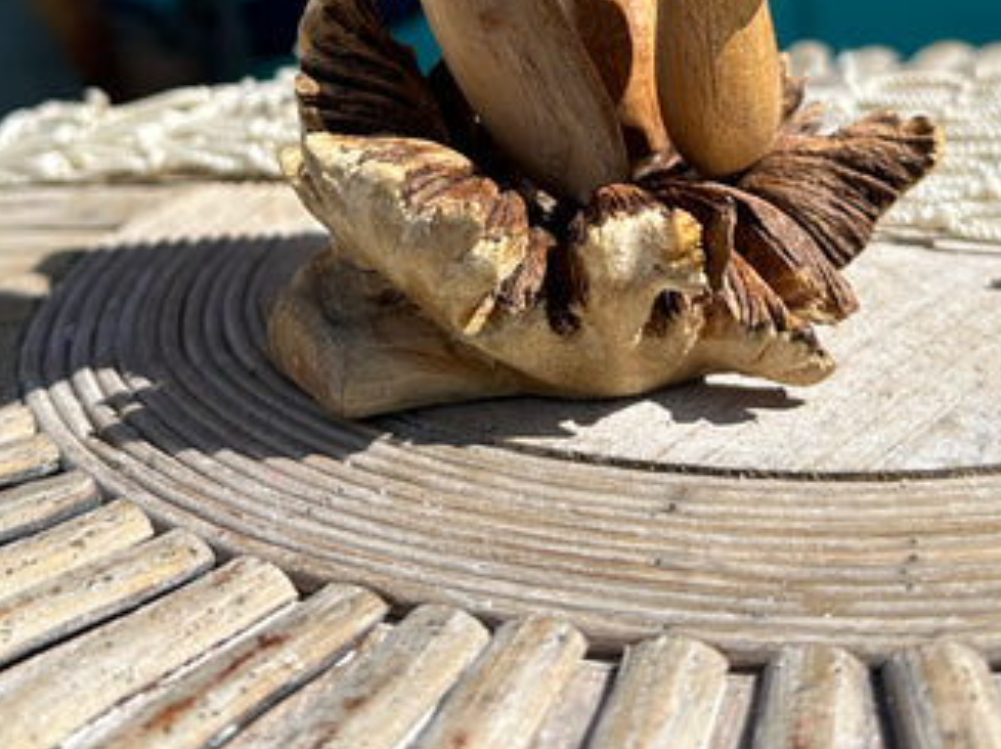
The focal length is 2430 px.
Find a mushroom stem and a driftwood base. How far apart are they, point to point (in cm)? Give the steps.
Mushroom stem: pixel (495, 7), depth ≈ 36.5 cm
Driftwood base: pixel (551, 262), depth ≈ 35.2 cm
Difference in the image plane ≈ 3.8 cm
Depth difference = 36.5 - 35.2 = 1.3 cm
Total distance = √(difference in the image plane² + depth difference²) = √(3.8² + 1.3²) = 4.0 cm
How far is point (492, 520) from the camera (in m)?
0.327
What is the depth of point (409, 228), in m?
0.340
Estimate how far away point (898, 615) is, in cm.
30.0
